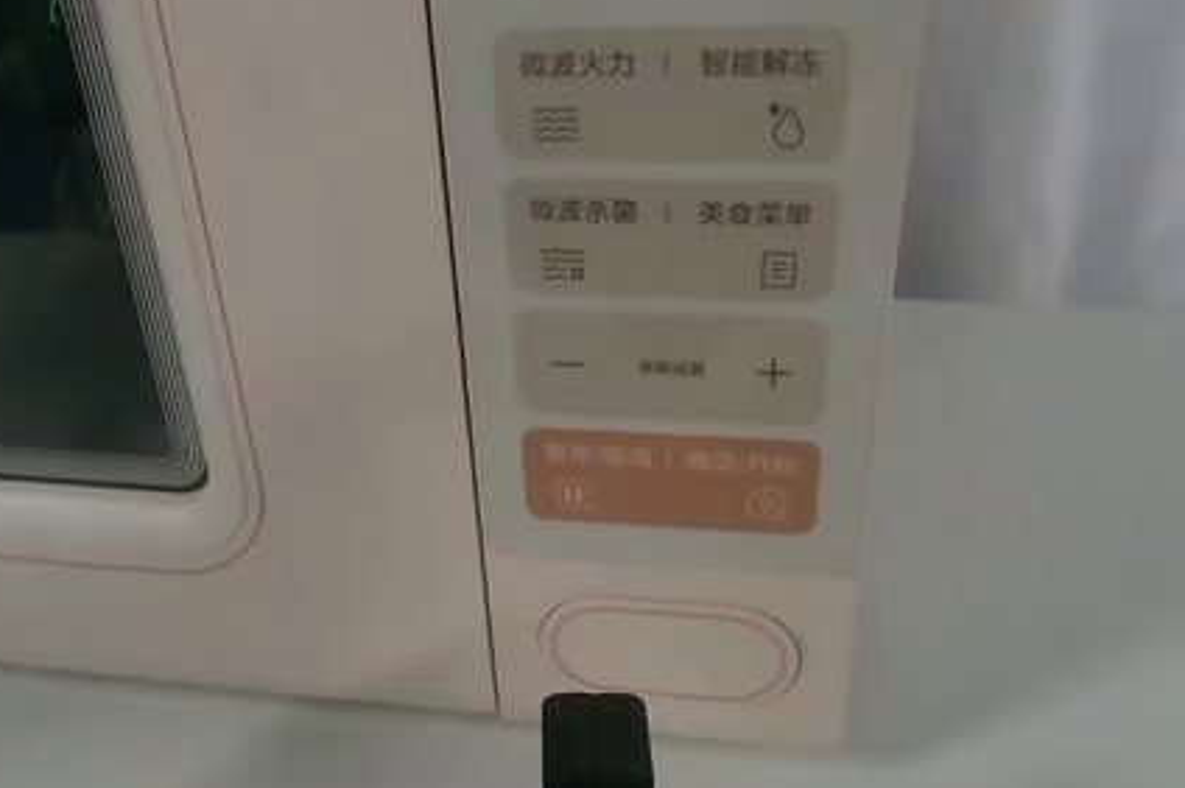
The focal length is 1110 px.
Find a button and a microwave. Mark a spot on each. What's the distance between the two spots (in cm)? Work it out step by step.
Button: at (591, 364), depth ≈ 21.2 cm
Microwave: at (275, 141), depth ≈ 20.3 cm
Difference across the image ≈ 7.2 cm
Depth difference = 21.2 − 20.3 = 0.9 cm
Straight-line distance = √(difference across the image² + depth difference²) = √(7.2² + 0.9²) = 7.3 cm
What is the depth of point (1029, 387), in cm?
41.1
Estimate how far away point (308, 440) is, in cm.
23.6
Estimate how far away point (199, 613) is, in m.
0.268
